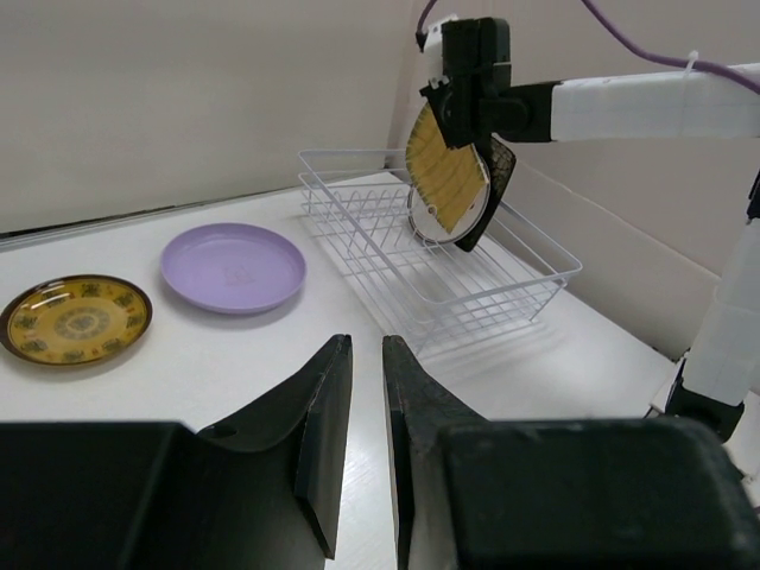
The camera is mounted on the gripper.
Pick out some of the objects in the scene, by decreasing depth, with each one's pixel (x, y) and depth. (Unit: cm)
white wire dish rack: [438, 297]; 74.0 cm
yellow and white plate: [450, 190]; 71.6 cm
purple plate: [220, 267]; 66.2 cm
brown patterned plate: [74, 320]; 53.5 cm

